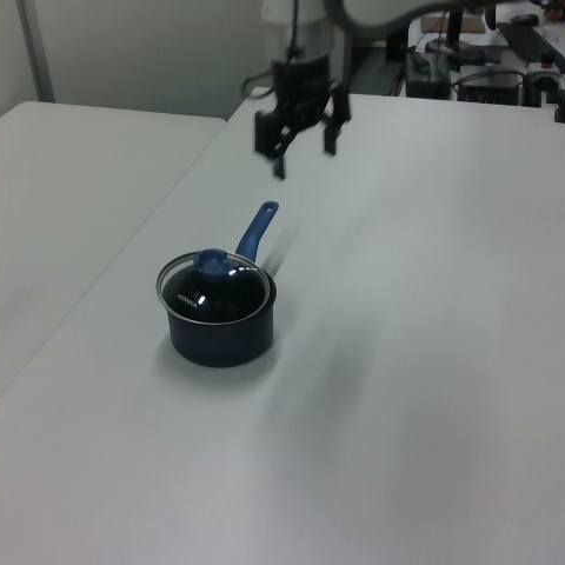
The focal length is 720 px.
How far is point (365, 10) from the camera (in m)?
0.74
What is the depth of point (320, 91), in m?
0.92
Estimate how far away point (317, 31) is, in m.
0.86
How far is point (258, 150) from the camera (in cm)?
96.6
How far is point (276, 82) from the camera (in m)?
0.93
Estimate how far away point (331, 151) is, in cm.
102.9
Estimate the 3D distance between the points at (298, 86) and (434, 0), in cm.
20.9
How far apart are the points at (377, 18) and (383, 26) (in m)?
0.01
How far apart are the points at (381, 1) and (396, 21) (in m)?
0.03
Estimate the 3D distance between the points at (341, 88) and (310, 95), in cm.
8.0
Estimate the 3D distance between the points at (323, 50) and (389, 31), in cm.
12.0
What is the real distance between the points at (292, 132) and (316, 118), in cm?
4.6
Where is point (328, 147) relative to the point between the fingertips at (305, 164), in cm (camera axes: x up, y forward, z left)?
2.5, 1.0, -3.5
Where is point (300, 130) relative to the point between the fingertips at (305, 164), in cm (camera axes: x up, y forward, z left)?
3.7, -5.3, 1.3
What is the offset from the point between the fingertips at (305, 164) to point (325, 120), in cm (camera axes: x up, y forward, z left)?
5.2, -4.4, -2.1
